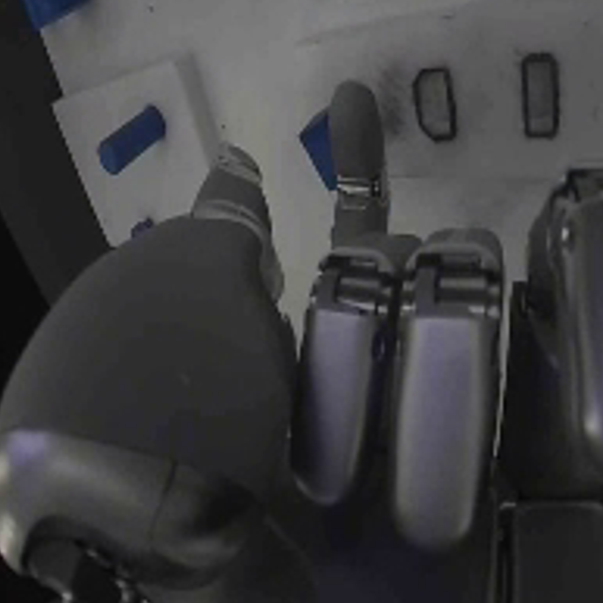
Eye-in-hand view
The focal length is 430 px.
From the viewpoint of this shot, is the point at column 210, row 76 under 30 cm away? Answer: yes
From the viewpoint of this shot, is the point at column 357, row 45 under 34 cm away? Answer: yes
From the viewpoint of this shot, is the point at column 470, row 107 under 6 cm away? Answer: no
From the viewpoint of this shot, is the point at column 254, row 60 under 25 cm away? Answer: yes
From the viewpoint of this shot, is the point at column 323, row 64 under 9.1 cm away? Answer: no
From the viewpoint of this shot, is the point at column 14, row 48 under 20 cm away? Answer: no
